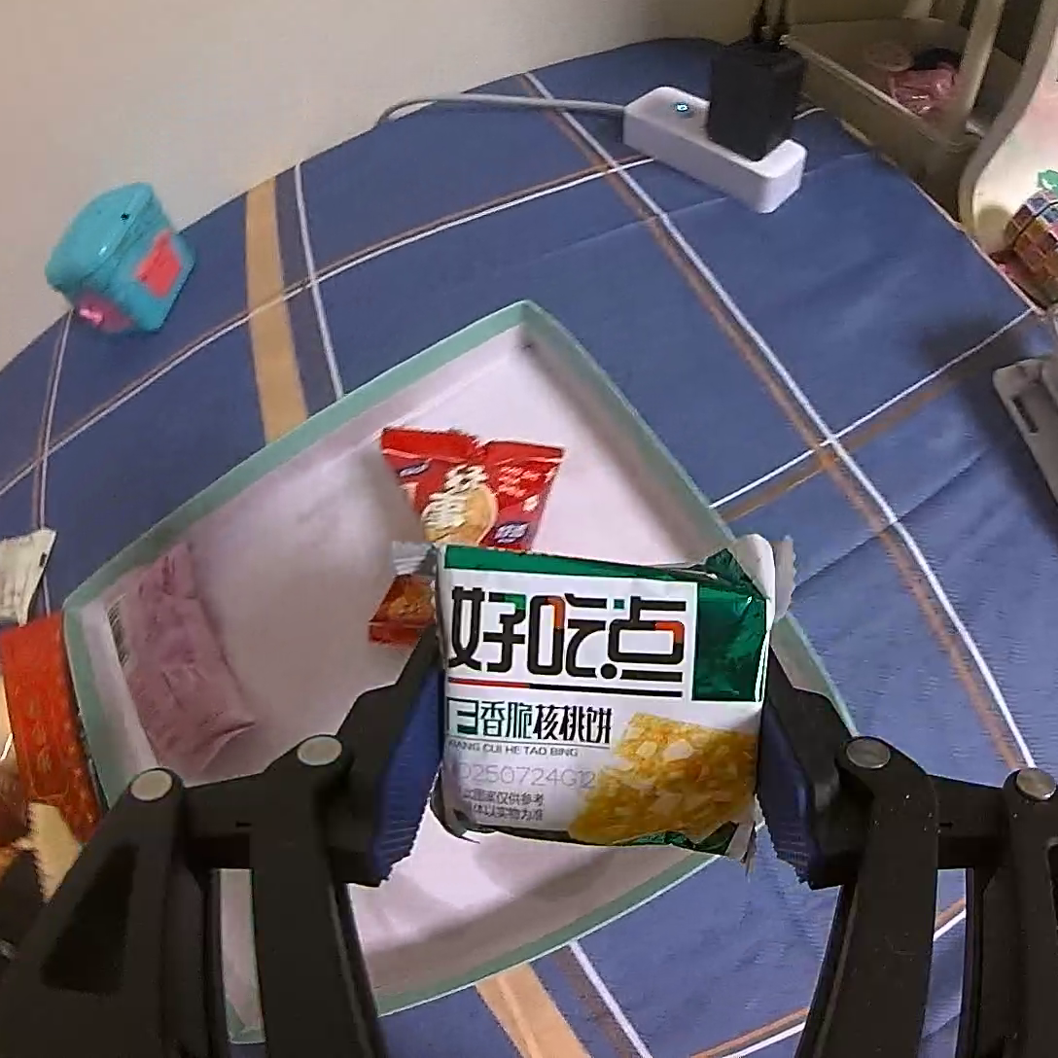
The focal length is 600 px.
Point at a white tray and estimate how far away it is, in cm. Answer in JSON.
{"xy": [292, 538], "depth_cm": 25.2}
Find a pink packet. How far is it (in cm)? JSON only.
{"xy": [184, 687], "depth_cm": 19.1}
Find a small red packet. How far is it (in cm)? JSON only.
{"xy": [470, 493], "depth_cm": 20.3}
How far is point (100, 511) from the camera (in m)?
0.266
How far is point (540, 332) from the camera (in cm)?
26.8
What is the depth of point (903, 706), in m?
0.205
